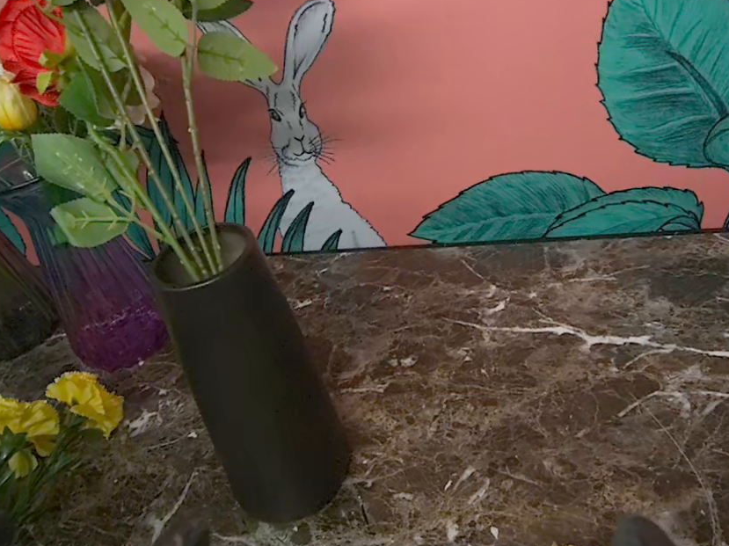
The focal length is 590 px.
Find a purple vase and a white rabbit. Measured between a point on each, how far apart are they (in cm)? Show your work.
Purple vase: at (98, 280), depth ≈ 60.2 cm
White rabbit: at (298, 141), depth ≈ 71.8 cm
Offset across the image ≈ 23.3 cm
Depth offset = 71.8 − 60.2 = 11.6 cm
Total distance = √(offset across the image² + depth offset²) = √(23.3² + 11.6²) = 26.0 cm
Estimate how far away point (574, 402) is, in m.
0.500
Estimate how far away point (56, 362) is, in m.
0.667
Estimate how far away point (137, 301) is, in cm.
62.5
